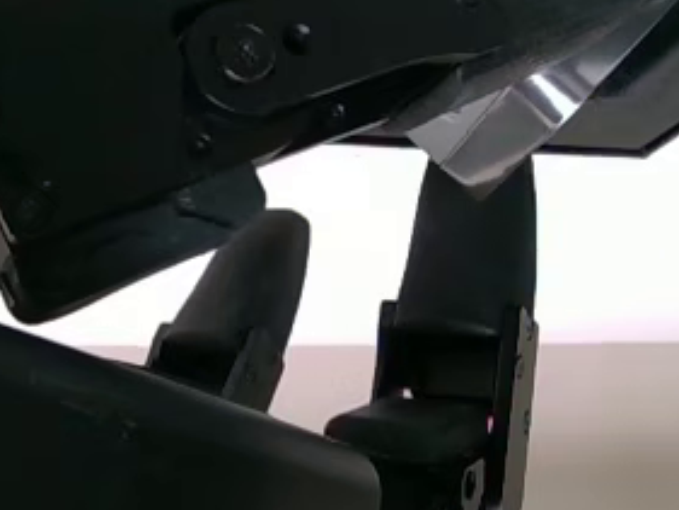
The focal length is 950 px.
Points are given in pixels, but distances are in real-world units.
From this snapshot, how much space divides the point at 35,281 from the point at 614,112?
0.418 feet

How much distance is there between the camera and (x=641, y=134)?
19.1cm

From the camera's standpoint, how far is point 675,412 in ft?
2.86

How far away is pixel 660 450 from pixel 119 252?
0.87 m

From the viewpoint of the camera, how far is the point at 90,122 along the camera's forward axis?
8.1 cm

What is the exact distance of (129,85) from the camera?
8.3 centimetres

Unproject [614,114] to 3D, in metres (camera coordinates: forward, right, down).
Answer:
(0.180, 0.052, -0.027)

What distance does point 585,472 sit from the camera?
89.1 centimetres

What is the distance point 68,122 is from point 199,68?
0.041 feet

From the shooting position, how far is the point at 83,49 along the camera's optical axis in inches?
3.20

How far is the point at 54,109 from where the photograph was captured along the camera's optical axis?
0.08 m

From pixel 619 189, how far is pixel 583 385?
1.738 feet

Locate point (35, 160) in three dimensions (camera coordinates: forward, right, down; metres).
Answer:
(0.079, -0.026, -0.008)

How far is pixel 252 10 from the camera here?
0.09 meters

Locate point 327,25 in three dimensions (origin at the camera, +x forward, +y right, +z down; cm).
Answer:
(9.1, -0.1, -2.2)

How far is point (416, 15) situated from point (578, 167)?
0.824 feet

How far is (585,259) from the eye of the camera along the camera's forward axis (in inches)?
18.71
